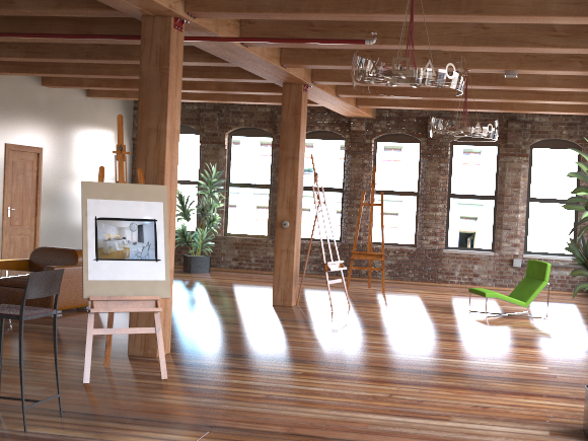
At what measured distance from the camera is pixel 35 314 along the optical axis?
579cm

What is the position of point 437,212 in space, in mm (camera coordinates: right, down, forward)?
(2701, -154, 16752)

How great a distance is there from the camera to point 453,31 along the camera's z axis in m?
8.96

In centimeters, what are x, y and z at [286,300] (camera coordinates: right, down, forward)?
(-10, 111, 1254)

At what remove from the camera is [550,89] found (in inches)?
460

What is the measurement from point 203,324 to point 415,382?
3567mm

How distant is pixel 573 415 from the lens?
655cm

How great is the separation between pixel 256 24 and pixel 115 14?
161 cm

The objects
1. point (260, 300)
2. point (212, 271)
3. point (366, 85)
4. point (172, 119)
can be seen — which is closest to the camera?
point (366, 85)

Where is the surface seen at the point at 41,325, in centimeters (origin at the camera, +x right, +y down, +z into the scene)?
(-270, 114, 993)

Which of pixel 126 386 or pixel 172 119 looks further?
pixel 172 119

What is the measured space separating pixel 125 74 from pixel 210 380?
692 centimetres

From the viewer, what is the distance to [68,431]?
18.7 ft

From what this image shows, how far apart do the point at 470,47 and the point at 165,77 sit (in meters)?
3.04

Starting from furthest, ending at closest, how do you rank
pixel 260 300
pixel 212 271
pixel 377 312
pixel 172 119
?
pixel 212 271 → pixel 260 300 → pixel 377 312 → pixel 172 119

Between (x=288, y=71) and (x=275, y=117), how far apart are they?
245 inches

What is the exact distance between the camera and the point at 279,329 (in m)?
10.3

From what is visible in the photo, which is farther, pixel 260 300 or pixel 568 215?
pixel 568 215

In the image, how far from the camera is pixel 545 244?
16354mm

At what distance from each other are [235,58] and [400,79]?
4850 millimetres

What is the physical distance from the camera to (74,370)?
24.9ft

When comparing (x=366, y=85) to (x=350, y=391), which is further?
(x=350, y=391)

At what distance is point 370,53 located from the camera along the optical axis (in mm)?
6027
